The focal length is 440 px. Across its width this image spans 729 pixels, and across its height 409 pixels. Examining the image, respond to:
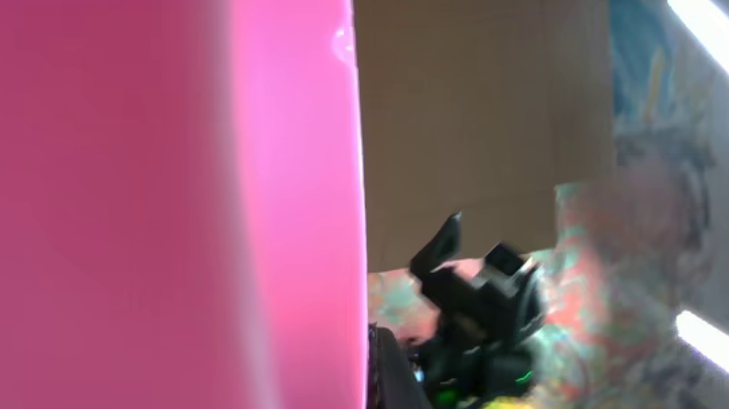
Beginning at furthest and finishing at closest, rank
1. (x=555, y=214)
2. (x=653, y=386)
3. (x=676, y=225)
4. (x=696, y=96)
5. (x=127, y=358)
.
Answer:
(x=653, y=386)
(x=676, y=225)
(x=696, y=96)
(x=555, y=214)
(x=127, y=358)

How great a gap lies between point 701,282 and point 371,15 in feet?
9.306

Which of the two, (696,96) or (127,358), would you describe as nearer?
(127,358)

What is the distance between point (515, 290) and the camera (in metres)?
0.453

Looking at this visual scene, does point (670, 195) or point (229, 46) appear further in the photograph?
point (670, 195)

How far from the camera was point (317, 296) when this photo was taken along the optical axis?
0.070 metres

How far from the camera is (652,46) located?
2.365 metres

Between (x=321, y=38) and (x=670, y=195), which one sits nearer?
(x=321, y=38)

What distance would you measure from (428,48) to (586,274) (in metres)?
2.288

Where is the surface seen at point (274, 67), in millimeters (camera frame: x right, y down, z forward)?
(-14, -22, 69)

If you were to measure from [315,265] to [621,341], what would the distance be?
3.292 metres

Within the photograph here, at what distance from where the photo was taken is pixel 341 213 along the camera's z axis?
0.075 meters

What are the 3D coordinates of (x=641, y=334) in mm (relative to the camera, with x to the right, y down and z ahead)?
(1767, 833, 2757)

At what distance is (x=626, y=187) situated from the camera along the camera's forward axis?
255.6cm

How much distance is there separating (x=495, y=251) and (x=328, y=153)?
1.578 feet

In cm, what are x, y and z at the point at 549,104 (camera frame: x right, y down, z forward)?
(42.0, -22.7, 97.8)

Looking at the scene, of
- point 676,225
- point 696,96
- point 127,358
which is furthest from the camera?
point 676,225

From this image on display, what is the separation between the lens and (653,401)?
9.372 ft

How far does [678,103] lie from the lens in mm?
2420

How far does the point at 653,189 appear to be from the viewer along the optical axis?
2544 millimetres

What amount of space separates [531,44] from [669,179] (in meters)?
2.144

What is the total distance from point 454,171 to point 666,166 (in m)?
2.162

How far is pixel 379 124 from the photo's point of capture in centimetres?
98.3
